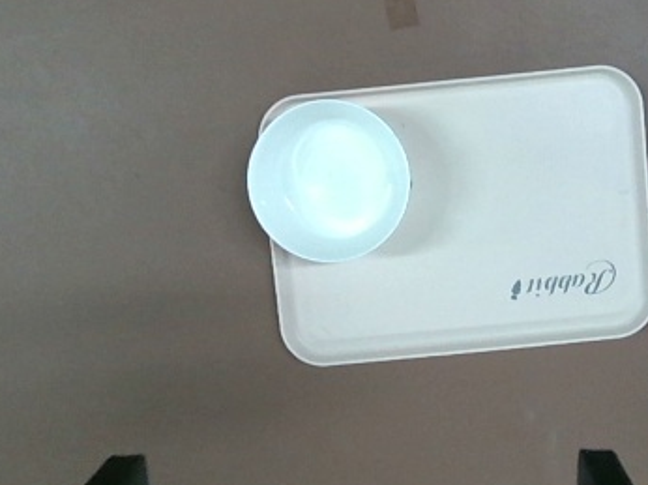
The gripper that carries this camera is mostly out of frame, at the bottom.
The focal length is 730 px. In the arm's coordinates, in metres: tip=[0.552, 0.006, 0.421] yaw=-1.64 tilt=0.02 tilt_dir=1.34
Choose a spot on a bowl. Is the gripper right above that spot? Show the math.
Bowl: pixel (328, 173)
Where the gripper would land: (411, 223)
Gap right in the image ≈ -0.063 m
Gap up in the image ≈ 0.044 m
Image right, in the arm's axes = (cos(yaw), sin(yaw)) = (cos(-1.64), sin(-1.64)) = (-0.069, -0.998)
Image up, in the arm's axes = (-sin(yaw), cos(yaw)) = (0.998, -0.069)
Move = gap right × image right + gap up × image up = -0.063 × (-0.069, -0.998) + 0.044 × (0.998, -0.069) = (0.048, 0.060) m
Target = tip + move = (0.552, 0.006) + (0.048, 0.060) = (0.600, 0.066) m
Distance to move = √(0.048² + 0.060²) = 0.077 m
Lined up (within 0.02 m)? 0.077 ≥ 0.02, so no
